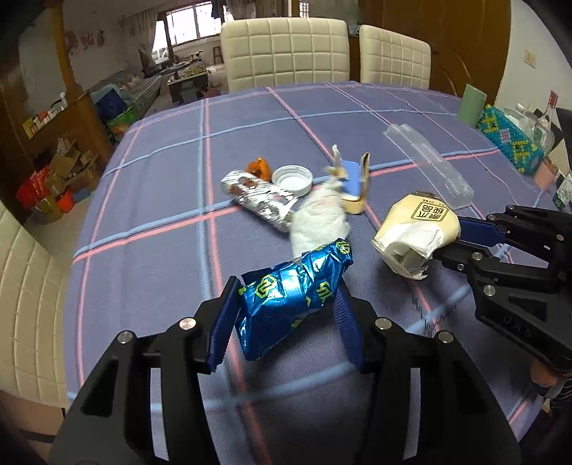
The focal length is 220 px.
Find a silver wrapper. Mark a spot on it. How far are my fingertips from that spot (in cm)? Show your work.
Where the fingertips would meet: at (285, 287), depth ≈ 13.1 cm
Silver wrapper: at (257, 197), depth ≈ 17.9 cm
Ahead = object depth - fingertip depth = 17.9 - 13.1 = 4.8 cm
Right of the fingertips ≈ -2.2 cm
Down from the fingertips ≈ -6.2 cm
Total distance = sqrt(ahead^2 + right^2 + down^2) = sqrt(4.8^2 + (-2.2)^2 + (-6.2)^2) = 8.1 cm
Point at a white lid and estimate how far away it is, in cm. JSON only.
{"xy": [292, 178], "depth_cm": 22.4}
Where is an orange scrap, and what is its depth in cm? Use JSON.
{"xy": [257, 166], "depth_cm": 21.3}
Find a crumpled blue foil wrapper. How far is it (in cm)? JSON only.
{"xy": [289, 297], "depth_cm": 10.1}
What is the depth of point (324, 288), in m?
0.103
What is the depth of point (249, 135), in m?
0.297
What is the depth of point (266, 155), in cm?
26.3
